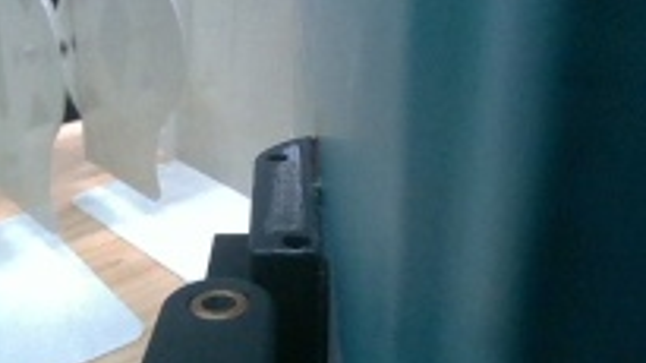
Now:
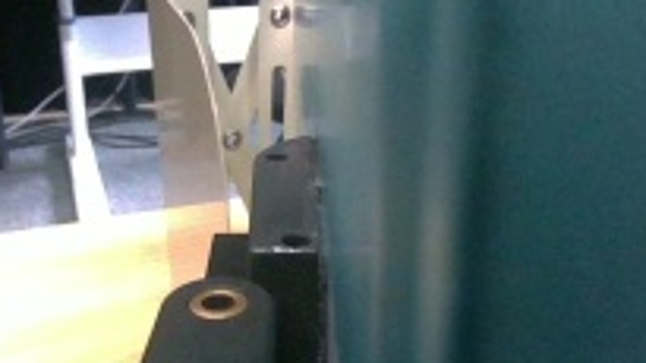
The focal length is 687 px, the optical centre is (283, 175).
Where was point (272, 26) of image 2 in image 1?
out of view
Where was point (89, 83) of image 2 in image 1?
out of view
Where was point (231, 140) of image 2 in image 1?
out of view
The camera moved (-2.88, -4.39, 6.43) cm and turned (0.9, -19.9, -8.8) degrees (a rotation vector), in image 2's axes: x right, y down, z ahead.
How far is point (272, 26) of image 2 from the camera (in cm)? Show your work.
Match in image 1: out of view, so can't triangulate
Estimated depth ≈ 29.7 cm
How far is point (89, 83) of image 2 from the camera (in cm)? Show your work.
Match in image 1: out of view, so can't triangulate
Estimated depth ≈ 201.3 cm
